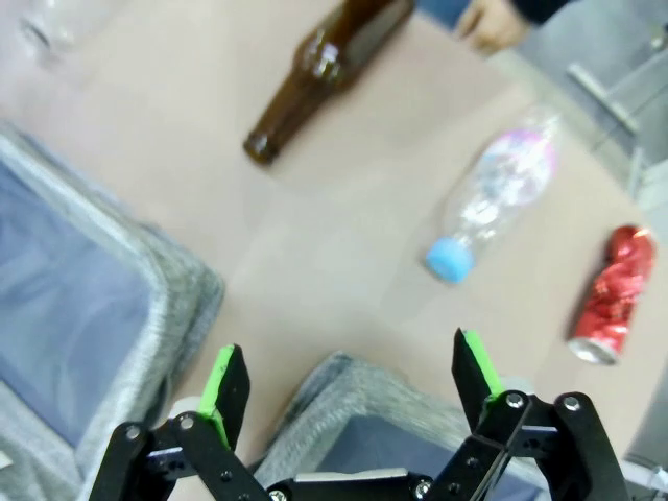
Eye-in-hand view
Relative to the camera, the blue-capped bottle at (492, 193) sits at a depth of 25.6 cm.
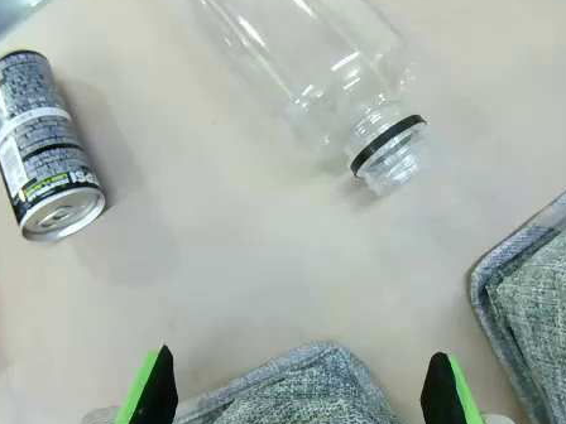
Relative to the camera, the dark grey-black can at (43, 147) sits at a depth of 22.0 cm.
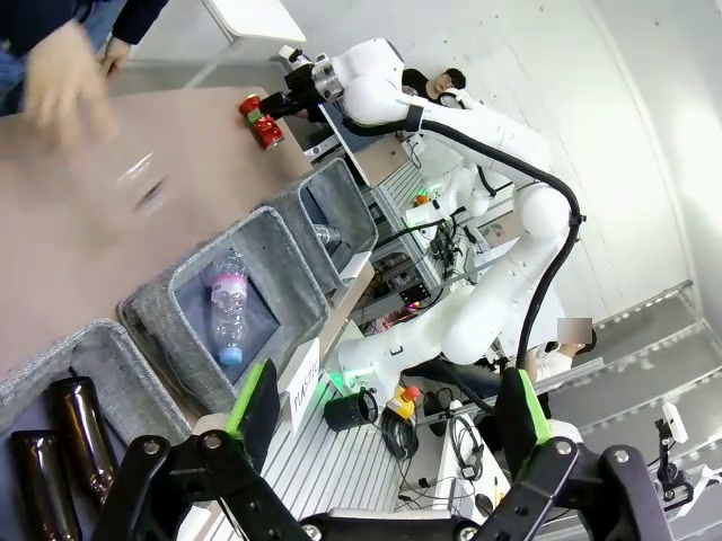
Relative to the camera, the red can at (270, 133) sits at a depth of 86.3 cm.
